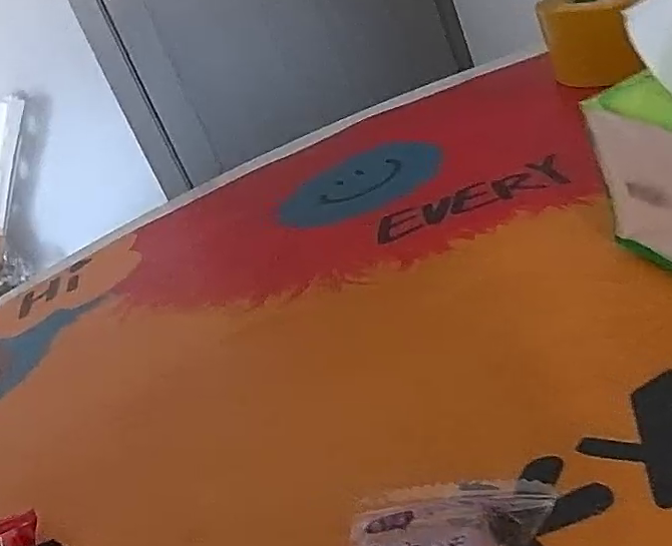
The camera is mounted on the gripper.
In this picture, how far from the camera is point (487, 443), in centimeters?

Looks like 20.8 cm.

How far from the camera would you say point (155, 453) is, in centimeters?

Its depth is about 27.0 cm.

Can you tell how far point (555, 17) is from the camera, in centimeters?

That's 42.3 cm.

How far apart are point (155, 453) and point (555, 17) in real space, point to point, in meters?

Somewhere around 0.334 m.

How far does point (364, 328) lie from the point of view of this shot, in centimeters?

Looks like 28.6 cm.

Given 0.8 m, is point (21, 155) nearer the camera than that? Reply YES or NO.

NO

